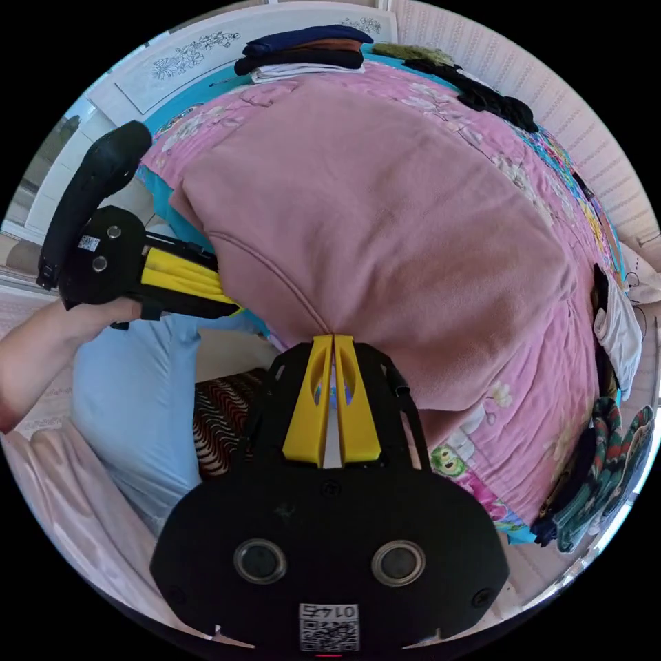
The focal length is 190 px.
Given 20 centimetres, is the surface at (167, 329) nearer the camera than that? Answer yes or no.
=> no
